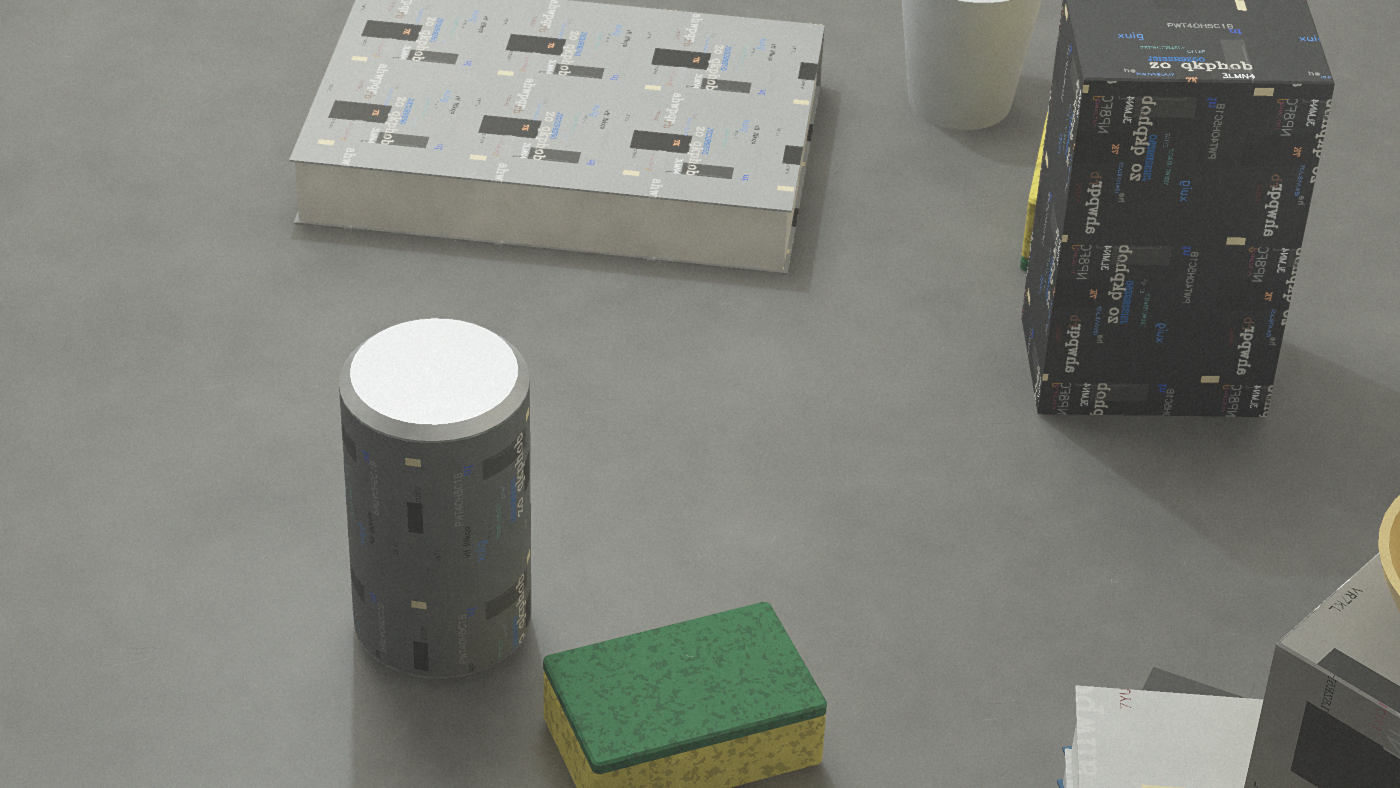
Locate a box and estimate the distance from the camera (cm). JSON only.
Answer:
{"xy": [1172, 204], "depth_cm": 112.0}

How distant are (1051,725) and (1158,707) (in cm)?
9.1

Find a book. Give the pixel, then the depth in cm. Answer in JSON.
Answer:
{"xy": [566, 129], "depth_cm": 127.4}

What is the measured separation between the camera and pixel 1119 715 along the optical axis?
0.96m

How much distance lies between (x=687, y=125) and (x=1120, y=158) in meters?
0.24

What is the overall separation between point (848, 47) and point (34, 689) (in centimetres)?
54.0

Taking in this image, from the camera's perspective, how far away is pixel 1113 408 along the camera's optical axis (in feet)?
3.89

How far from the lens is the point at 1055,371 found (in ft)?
3.85

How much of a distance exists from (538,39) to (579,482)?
0.887 ft

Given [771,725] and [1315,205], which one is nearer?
[771,725]

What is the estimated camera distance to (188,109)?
4.387 ft

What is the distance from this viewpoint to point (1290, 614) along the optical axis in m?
1.10

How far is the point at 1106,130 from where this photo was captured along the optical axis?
1.10m

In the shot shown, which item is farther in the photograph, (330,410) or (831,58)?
(831,58)

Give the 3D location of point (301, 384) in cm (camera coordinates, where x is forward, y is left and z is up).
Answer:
(118.7, 16.3, 0.4)

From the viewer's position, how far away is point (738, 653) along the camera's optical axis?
3.383 ft

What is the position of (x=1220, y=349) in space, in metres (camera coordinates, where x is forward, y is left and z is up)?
(1.167, -0.209, 0.018)

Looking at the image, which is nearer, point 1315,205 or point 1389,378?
point 1389,378

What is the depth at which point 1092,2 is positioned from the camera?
1.12 m
